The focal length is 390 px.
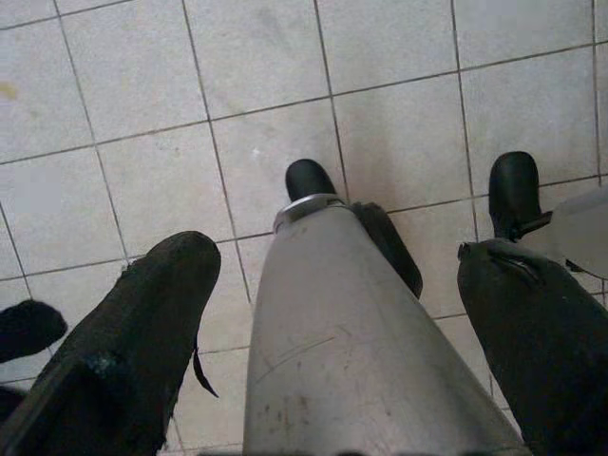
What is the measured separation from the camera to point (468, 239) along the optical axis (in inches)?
24.49

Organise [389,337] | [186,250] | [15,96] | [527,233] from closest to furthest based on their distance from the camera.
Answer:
[186,250] < [389,337] < [527,233] < [15,96]

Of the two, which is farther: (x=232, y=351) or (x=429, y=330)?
(x=232, y=351)

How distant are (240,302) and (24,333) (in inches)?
15.91

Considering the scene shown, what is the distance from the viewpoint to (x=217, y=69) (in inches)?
23.18

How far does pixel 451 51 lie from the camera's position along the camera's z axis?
1.845 ft

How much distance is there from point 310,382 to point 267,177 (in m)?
0.531

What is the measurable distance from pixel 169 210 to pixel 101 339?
2.020ft

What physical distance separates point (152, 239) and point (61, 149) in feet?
0.667

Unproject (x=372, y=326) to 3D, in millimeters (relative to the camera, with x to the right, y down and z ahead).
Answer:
(22, 32, 126)

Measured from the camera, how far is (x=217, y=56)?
1.915 feet

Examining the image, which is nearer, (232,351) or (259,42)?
(259,42)

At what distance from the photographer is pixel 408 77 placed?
574 millimetres

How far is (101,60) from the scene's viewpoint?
59.2cm

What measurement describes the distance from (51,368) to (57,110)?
2.250 ft

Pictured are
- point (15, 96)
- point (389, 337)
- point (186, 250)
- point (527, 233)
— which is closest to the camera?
point (186, 250)

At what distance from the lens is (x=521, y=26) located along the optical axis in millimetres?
550

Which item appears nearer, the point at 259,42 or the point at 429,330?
the point at 429,330

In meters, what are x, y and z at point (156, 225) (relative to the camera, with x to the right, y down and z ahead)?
(-0.254, -0.003, 0.653)

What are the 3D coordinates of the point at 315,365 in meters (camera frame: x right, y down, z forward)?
(0.003, 0.042, 0.118)

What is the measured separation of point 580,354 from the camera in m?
0.061

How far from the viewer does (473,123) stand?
0.584 meters
